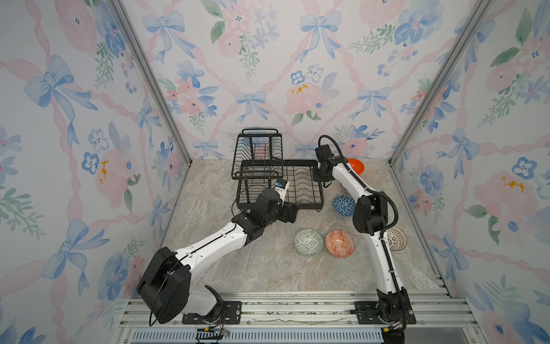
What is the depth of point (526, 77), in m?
0.59
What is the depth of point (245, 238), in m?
0.58
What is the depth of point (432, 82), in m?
0.90
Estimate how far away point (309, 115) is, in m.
1.05
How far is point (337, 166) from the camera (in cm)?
78.0
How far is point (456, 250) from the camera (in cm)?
81.7
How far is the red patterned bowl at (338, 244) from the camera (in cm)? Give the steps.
Edges: (329, 253), (348, 234)
Actual size ≈ 10.8 cm
Size in the image = sqrt((348 - 329)^2 + (253 - 234)^2) = 27 px
Focal length ≈ 210 px
Distance from the camera = focal length * actual size / size in the image = 210 * 10.8 / 27 = 84.0 cm
